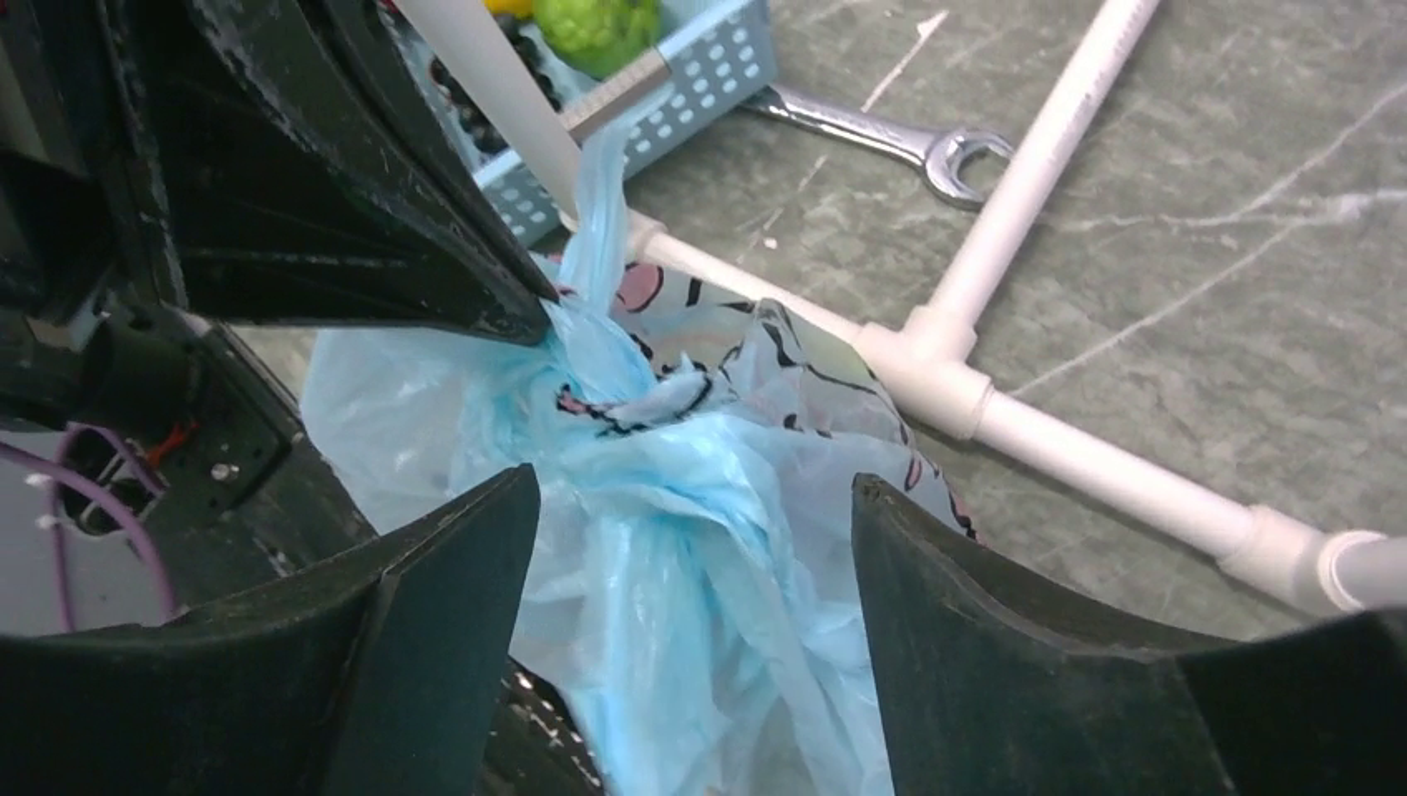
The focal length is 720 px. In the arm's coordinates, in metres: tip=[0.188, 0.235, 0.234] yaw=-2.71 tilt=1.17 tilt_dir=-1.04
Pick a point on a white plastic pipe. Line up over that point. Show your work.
White plastic pipe: pixel (495, 67)
Where the gripper would land: (698, 490)
Offset right in the picture ≈ -0.098 m
Offset up in the picture ≈ 0.177 m
Picture right, in the arm's axes = (cos(yaw), sin(yaw)) = (cos(-2.71), sin(-2.71)) = (-0.908, -0.418)
Picture up, in the arm's axes = (-sin(yaw), cos(yaw)) = (0.418, -0.908)
Move = offset right * picture right + offset up * picture up = -0.098 * (-0.908, -0.418) + 0.177 * (0.418, -0.908) = (0.163, -0.120) m
New position = tip + move = (0.188, 0.235) + (0.163, -0.120) = (0.351, 0.115) m
Distance to move = sqrt(0.163^2 + (-0.120)^2) = 0.202 m
Lined up already (within 0.02 m)? 0.202 >= 0.02, so no
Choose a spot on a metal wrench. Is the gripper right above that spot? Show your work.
Metal wrench: pixel (934, 150)
Where the gripper would land: (698, 490)
Offset right in the picture ≈ 0.076 m
Offset up in the picture ≈ 0.216 m
Picture right, in the arm's axes = (cos(yaw), sin(yaw)) = (cos(-2.71), sin(-2.71)) = (-0.908, -0.418)
Picture up, in the arm's axes = (-sin(yaw), cos(yaw)) = (0.418, -0.908)
Move = offset right * picture right + offset up * picture up = 0.076 * (-0.908, -0.418) + 0.216 * (0.418, -0.908) = (0.021, -0.228) m
New position = tip + move = (0.188, 0.235) + (0.021, -0.228) = (0.209, 0.007) m
Distance to move = sqrt(0.021^2 + (-0.228)^2) = 0.229 m
Lined up (within 0.02 m)? 0.229 >= 0.02, so no
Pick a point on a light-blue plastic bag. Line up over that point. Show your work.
Light-blue plastic bag: pixel (696, 415)
Where the gripper would land: (698, 490)
Offset right in the picture ≈ 0.000 m
Offset up in the picture ≈ 0.017 m
Picture right, in the arm's axes = (cos(yaw), sin(yaw)) = (cos(-2.71), sin(-2.71)) = (-0.908, -0.418)
Picture up, in the arm's axes = (-sin(yaw), cos(yaw)) = (0.418, -0.908)
Move = offset right * picture right + offset up * picture up = 0.000 * (-0.908, -0.418) + 0.017 * (0.418, -0.908) = (0.007, -0.015) m
New position = tip + move = (0.188, 0.235) + (0.007, -0.015) = (0.195, 0.220) m
Distance to move = sqrt(0.007^2 + (-0.015)^2) = 0.017 m
Lined up already (within 0.02 m)? 0.017 < 0.02, so yes
